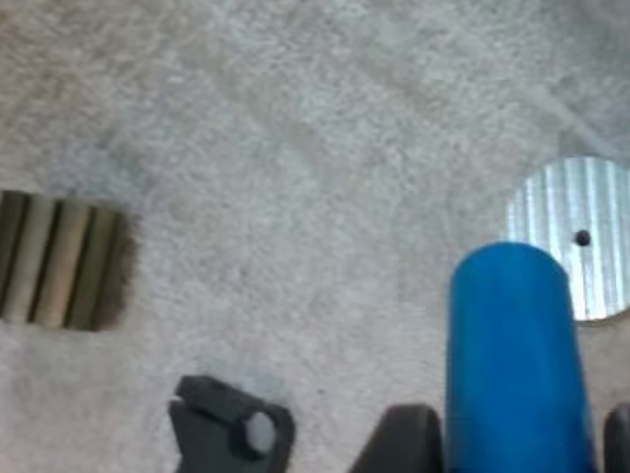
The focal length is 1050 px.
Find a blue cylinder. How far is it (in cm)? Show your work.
Position in the image: (520, 453)
Opposite edges: (447, 420), (587, 408)
Apparent size = √((587 − 447)² + (420 − 408)²) = 141 px
True size ≈ 1.5 cm
Distance from the camera = focal length × true size / apparent size = 1050 × 1.5 / 141 = 11.2 cm
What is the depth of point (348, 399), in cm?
34.4
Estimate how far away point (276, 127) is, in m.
0.365
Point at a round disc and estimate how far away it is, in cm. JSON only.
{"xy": [585, 210], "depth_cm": 31.5}
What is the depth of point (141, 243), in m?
0.365
